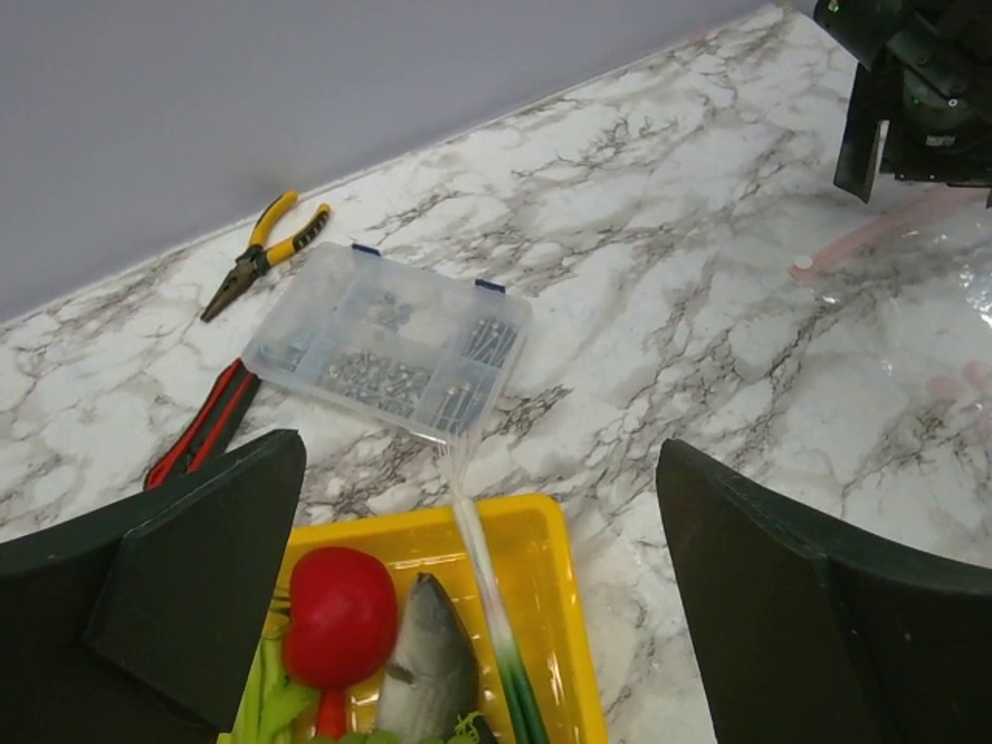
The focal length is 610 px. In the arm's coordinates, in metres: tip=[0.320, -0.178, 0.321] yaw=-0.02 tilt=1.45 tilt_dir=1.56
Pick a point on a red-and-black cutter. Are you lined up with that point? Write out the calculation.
Red-and-black cutter: at (205, 440)
Going straight down, the gripper lands at: (505, 637)
Offset right in the picture ≈ -0.234 m
Offset up in the picture ≈ 0.148 m
Picture right, in the arm's axes = (cos(yaw), sin(yaw)) = (cos(-0.02), sin(-0.02)) = (1.000, -0.020)
Picture up, in the arm's axes = (-sin(yaw), cos(yaw)) = (0.020, 1.000)
Move = offset right × picture right + offset up × picture up = -0.234 × (1.000, -0.020) + 0.148 × (0.020, 1.000) = (-0.231, 0.153) m
Goal = tip + move = (0.320, -0.178) + (-0.231, 0.153) = (0.089, -0.025) m
Distance to move = √((-0.231)² + 0.153²) = 0.277 m
Lined up (within 0.02 m)? 0.277 ≥ 0.02, so no
